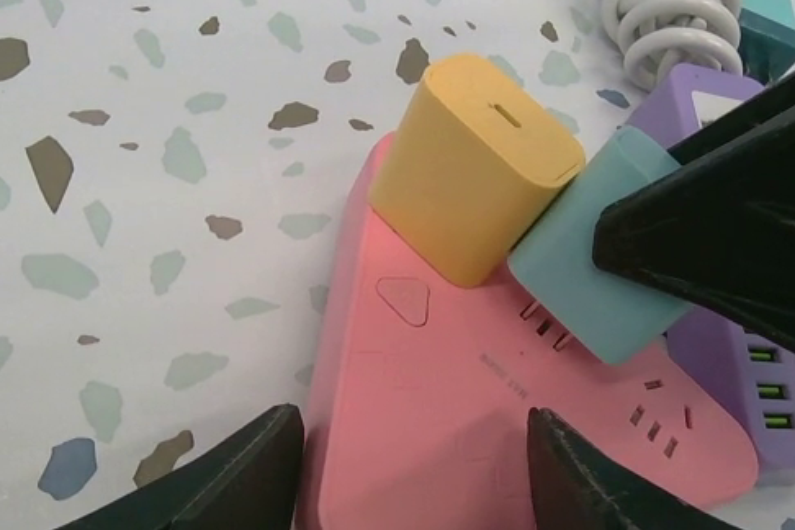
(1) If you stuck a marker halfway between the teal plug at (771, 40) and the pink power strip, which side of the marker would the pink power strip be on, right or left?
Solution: Left
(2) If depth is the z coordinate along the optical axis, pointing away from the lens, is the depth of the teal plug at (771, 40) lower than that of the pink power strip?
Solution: No
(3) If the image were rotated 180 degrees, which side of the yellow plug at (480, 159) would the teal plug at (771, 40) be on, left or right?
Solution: Left
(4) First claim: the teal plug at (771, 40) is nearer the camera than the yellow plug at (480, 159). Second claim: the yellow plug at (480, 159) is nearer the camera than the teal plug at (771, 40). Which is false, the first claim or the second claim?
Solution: The first claim
